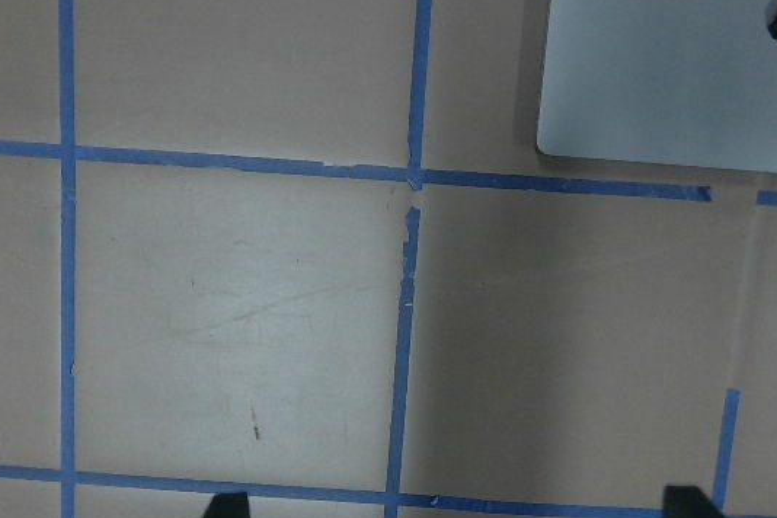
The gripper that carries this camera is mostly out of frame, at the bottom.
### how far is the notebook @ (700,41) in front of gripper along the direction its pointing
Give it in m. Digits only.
0.310

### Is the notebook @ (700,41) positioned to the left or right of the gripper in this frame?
right

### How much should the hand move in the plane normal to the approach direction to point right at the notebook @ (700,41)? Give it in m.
0.185 to the right, then 0.170 up

